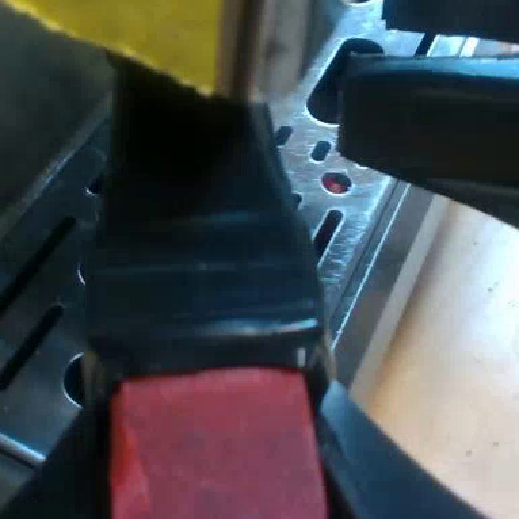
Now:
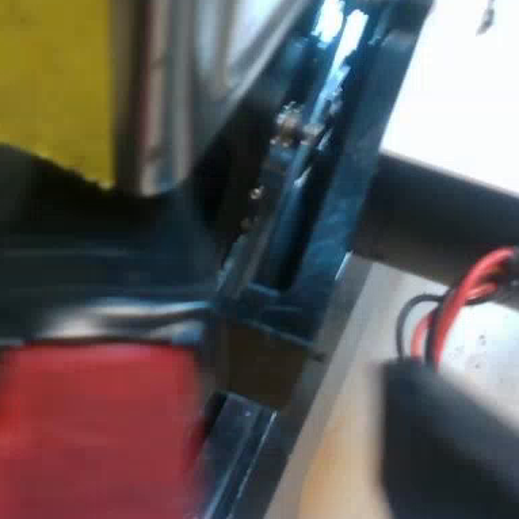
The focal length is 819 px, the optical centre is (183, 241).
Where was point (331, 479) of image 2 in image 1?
hidden
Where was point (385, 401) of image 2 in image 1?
on the gripper
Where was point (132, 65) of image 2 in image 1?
out of view
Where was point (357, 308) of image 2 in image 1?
[411, 256]
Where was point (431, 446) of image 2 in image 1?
on the gripper
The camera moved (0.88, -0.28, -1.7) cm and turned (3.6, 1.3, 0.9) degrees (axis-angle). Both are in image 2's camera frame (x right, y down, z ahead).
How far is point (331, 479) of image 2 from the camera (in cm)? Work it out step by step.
In image 1: hidden, so can't triangulate
Estimated depth ≈ 31.4 cm
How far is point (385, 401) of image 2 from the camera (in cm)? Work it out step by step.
In image 1: it moves with the camera, so can't triangulate
Estimated depth ≈ 11.0 cm
